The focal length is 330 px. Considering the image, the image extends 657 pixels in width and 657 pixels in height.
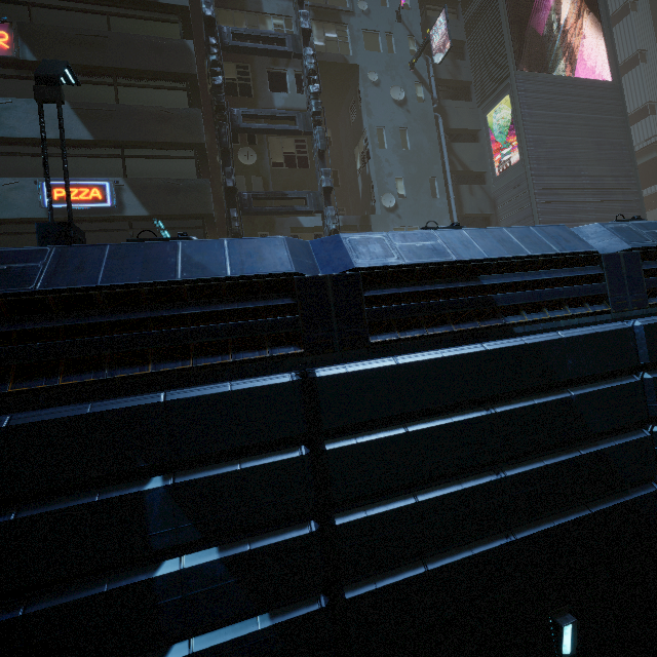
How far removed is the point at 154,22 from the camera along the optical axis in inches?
545

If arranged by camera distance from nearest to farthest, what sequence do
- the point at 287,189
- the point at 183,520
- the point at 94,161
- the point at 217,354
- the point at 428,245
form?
1. the point at 183,520
2. the point at 217,354
3. the point at 428,245
4. the point at 94,161
5. the point at 287,189

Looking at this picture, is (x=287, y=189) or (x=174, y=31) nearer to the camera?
(x=174, y=31)

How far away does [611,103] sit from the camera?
22.2 m

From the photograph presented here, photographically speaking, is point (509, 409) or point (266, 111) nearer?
point (509, 409)

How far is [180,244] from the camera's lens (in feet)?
16.2

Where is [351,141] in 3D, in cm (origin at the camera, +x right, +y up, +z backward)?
(152, 1235, -2166)

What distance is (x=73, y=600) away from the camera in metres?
3.44

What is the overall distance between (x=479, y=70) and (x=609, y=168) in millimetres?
10842

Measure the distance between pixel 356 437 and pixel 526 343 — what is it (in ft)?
10.2

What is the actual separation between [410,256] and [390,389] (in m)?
2.32

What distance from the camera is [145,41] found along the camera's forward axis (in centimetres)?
1334

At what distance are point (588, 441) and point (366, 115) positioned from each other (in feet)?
64.9

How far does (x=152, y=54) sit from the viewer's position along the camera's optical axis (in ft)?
43.9

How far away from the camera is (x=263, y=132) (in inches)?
620

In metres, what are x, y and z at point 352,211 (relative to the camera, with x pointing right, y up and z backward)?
(1.68, 8.13, -22.92)

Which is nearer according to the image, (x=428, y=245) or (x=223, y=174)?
(x=428, y=245)

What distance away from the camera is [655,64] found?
36812 millimetres

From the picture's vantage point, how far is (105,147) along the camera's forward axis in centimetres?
1293

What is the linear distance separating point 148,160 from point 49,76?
24.0ft

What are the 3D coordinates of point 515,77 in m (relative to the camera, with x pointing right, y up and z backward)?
(11.52, 15.44, -20.20)

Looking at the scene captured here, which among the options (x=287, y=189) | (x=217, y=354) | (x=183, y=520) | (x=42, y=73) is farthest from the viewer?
(x=287, y=189)

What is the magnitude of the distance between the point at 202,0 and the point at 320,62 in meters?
6.49
